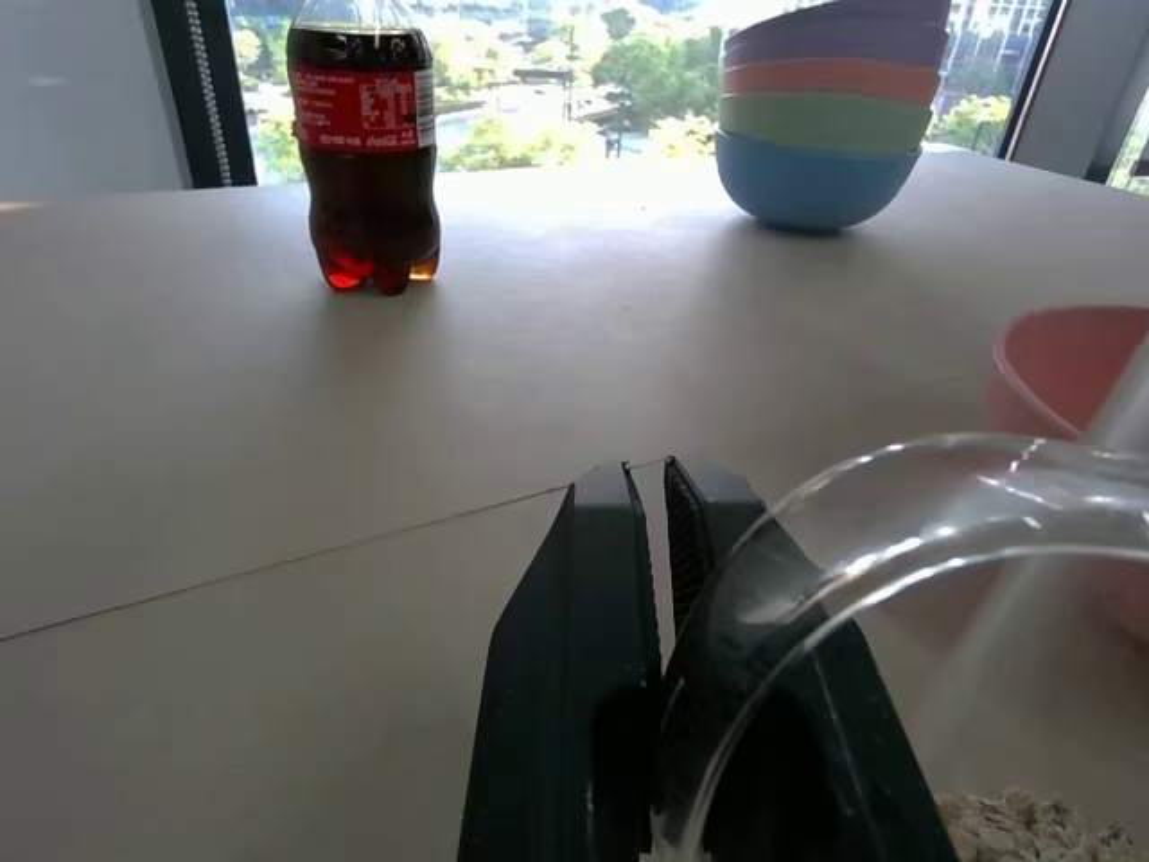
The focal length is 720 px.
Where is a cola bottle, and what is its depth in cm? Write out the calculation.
Pixel: (361, 79)
Edges: (300, 149), (435, 143)
Size in pixels = √((435 - 300)² + (149 - 143)²) = 135 px
Actual size ≈ 5.9 cm
Depth = focal length · actual size / size in pixels = 720 · 5.9 / 135 = 31.5 cm
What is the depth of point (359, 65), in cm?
28.9
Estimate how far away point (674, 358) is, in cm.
30.5
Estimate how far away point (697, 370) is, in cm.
29.6
